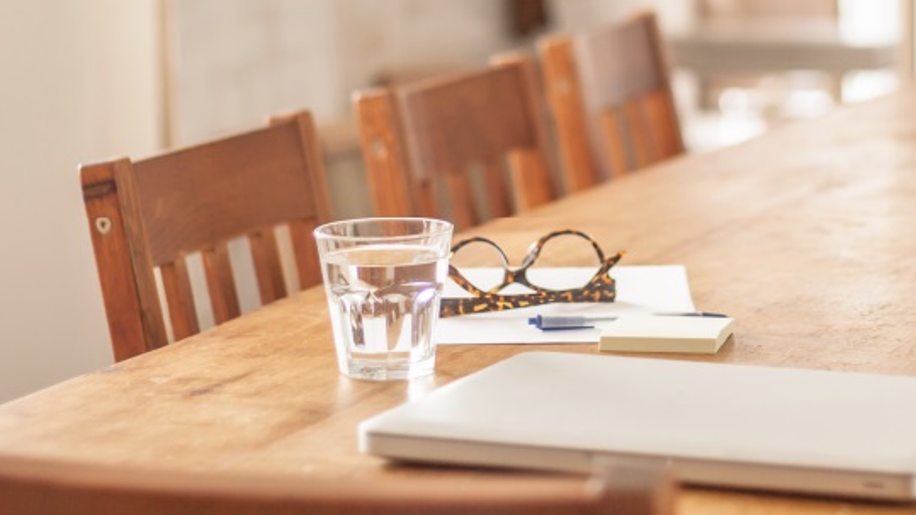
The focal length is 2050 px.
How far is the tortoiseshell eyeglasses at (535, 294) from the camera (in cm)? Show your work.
Opposite edges: (447, 276), (619, 262)
True size across the line of sight: about 14.8 cm
Apparent size = sqrt((619 - 447)^2 + (276 - 262)^2) = 173 px
Distance = focal length * true size / apparent size = 2050 * 14.8 / 173 = 175.4 cm
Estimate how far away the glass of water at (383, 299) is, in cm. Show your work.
Opposite edges: (383, 217), (383, 381)
True size across the line of sight: about 11.8 cm
Apparent size = 381 - 217 = 164 px
Distance = focal length * true size / apparent size = 2050 * 11.8 / 164 = 147.5 cm
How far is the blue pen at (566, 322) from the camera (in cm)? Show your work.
Opposite edges: (528, 319), (615, 321)
True size across the line of sight: about 6.8 cm
Apparent size = sqrt((615 - 528)^2 + (321 - 319)^2) = 87 px
Distance = focal length * true size / apparent size = 2050 * 6.8 / 87 = 160.2 cm
